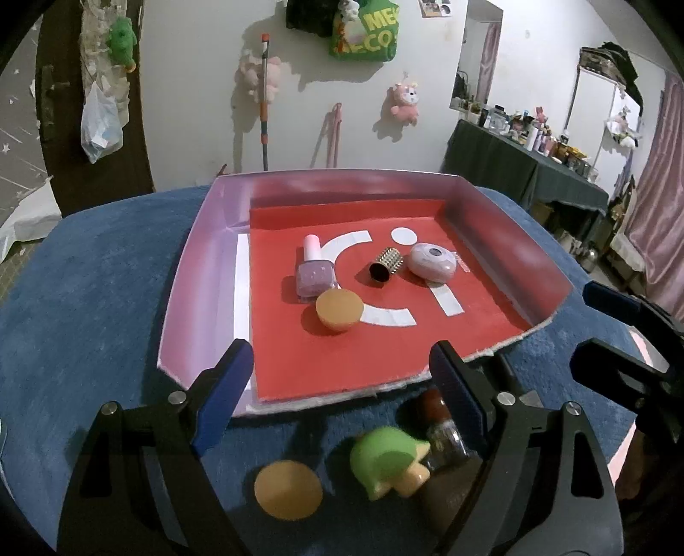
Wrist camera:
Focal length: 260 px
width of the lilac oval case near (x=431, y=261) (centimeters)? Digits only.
5.0
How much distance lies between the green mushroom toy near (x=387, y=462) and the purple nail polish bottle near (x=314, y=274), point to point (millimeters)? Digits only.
159
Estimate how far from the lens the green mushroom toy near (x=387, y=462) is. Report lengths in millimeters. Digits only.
112
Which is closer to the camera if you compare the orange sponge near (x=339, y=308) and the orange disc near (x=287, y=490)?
orange disc
